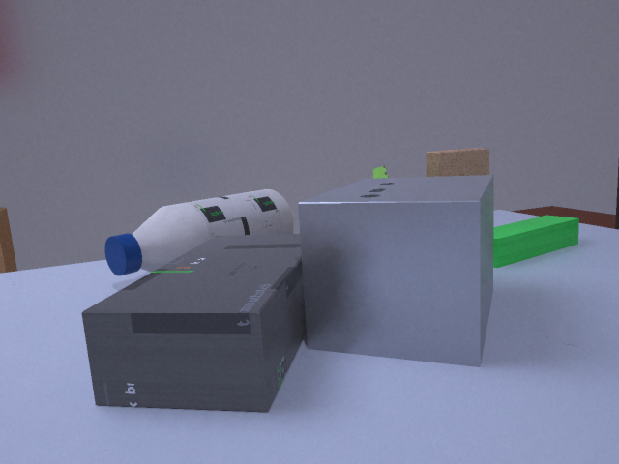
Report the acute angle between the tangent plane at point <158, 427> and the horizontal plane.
roughly 0 deg
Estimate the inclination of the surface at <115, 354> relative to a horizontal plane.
roughly 90 deg
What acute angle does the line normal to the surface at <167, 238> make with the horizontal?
roughly 21 deg
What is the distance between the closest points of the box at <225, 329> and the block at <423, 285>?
roughly 0.5 cm
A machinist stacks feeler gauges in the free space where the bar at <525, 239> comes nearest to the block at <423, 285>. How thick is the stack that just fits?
roughly 5.8 cm
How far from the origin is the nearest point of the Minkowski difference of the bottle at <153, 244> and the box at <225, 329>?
roughly 3.5 cm
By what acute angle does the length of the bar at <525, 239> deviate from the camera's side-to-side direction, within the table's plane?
roughly 33 deg
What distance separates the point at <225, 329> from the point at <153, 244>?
roughly 20.2 cm
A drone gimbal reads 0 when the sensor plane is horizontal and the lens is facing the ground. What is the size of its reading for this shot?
roughly 79 deg
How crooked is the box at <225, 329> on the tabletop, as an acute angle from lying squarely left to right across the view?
roughly 80 deg
